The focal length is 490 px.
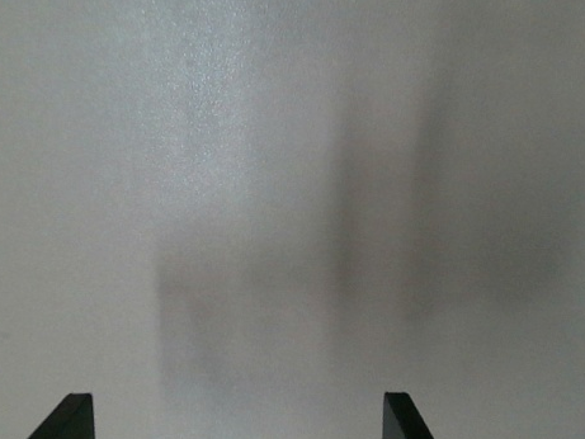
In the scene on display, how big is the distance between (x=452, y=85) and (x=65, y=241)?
17.2 centimetres

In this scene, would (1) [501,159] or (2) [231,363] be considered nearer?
(1) [501,159]

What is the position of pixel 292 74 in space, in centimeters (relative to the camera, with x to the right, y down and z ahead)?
(0.0, -5.7, 19.1)

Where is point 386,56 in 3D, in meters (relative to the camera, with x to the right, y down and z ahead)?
(0.036, -0.062, 0.189)

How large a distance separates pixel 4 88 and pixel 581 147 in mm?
232

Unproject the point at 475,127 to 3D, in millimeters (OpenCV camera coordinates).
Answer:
(71, -36, 193)

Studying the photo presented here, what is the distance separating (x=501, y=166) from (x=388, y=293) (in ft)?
0.222

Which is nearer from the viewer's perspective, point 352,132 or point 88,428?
point 88,428

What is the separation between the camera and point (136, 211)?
20.4cm

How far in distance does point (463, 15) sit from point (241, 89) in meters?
0.088

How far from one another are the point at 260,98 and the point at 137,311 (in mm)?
106

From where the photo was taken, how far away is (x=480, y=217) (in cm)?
20.1

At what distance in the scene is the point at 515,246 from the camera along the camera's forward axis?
202 mm

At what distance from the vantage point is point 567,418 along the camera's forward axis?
0.712 ft

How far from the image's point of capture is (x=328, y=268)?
0.207 m

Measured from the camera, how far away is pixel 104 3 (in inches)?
7.39

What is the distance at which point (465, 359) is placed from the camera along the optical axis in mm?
213

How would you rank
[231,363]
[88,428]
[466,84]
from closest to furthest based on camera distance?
[88,428], [466,84], [231,363]

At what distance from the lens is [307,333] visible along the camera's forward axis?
213 millimetres

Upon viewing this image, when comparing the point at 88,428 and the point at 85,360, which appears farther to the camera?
the point at 85,360

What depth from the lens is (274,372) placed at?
0.713 ft

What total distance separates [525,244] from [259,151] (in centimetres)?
11.4

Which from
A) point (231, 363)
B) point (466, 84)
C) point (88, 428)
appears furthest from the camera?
point (231, 363)
